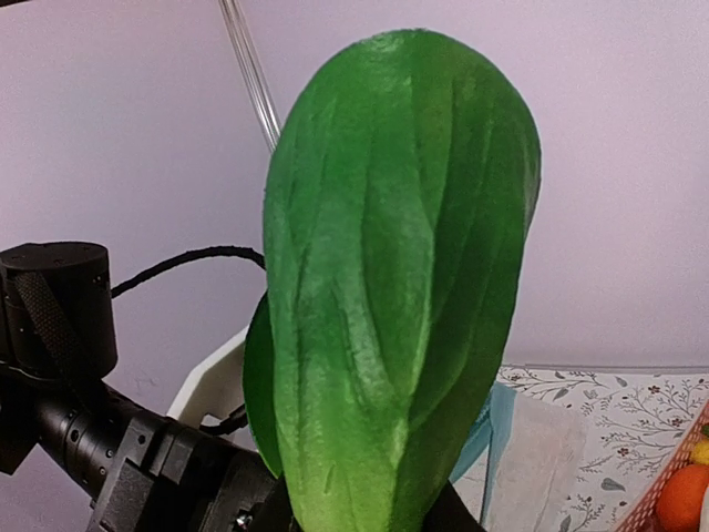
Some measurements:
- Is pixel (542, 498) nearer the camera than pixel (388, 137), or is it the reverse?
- Should be pixel (388, 137).
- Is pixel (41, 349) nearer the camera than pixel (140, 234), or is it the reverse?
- Should be pixel (41, 349).
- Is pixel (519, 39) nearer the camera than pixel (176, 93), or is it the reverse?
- Should be pixel (519, 39).
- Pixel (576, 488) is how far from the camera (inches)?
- It's about 13.3 in away.
